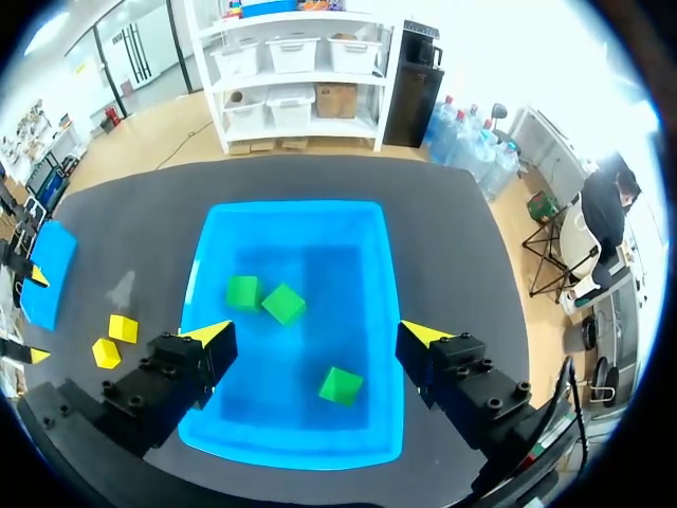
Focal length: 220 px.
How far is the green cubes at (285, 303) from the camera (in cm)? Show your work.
Physical span ≈ 3.1 cm
Edges: (272, 317), (296, 293)
Apparent span = √((296 - 272)² + (317 - 293)²) = 34 px
Depth = focal length · physical span / apparent span = 220 · 3.1 / 34 = 20.1 cm
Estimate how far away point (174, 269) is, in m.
0.248
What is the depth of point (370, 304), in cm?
21.0
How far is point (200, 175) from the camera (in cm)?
33.3
